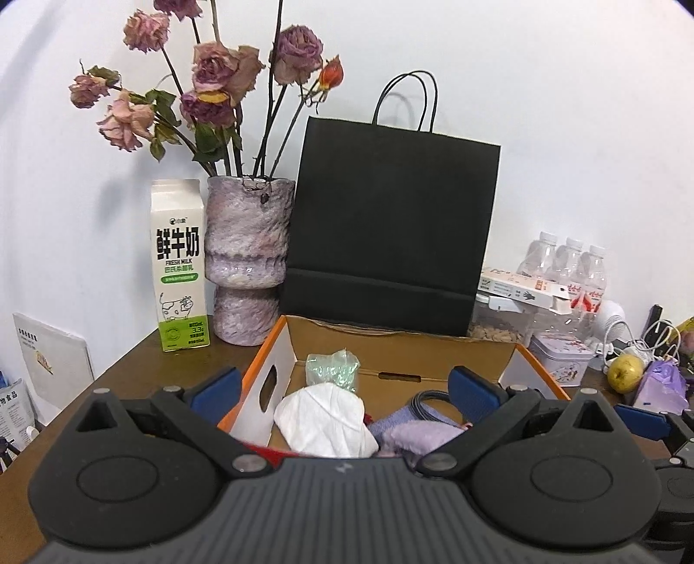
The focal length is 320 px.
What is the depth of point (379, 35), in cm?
41.1
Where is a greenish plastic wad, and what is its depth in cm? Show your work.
Pixel: (332, 369)
Endpoints: (305, 364), (357, 372)
Span in pixels = √((357 − 305)² + (372 − 364)²) = 53 px
Physical span ≈ 5.7 cm
Depth = focal length × physical span ÷ span in pixels = 320 × 5.7 ÷ 53 = 34.4 cm
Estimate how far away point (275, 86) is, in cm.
45.5
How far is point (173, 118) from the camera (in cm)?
36.0
